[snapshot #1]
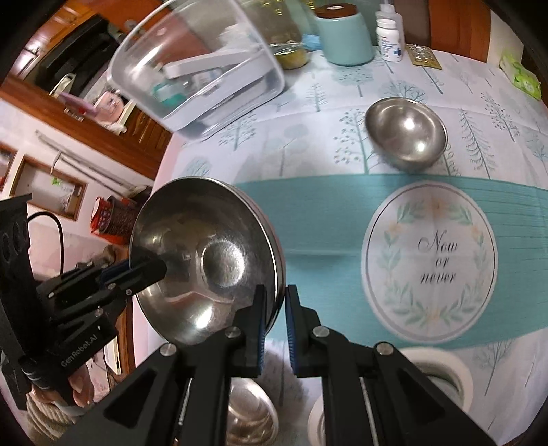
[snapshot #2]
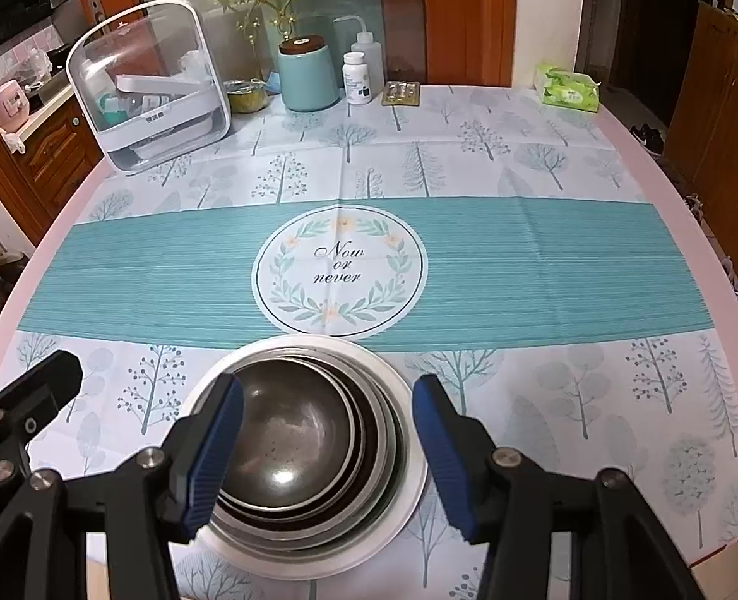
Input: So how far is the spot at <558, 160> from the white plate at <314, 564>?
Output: Somewhere around 63.1 cm.
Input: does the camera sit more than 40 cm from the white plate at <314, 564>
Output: No
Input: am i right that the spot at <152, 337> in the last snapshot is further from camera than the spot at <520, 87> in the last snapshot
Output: No
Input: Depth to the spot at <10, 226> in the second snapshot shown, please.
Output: The depth is 100.2 cm.
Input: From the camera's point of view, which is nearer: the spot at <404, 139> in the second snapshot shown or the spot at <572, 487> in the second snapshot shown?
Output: Pretty sure it's the spot at <572, 487> in the second snapshot shown.
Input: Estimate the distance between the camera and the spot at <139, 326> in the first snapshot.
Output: Maybe 37.5 cm.
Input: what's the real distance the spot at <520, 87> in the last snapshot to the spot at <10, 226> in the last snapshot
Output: I get 177.6 cm.
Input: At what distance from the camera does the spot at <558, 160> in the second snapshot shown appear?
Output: It's roughly 54.9 cm from the lens.
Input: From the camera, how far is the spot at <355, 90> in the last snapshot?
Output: Around 65.5 cm.
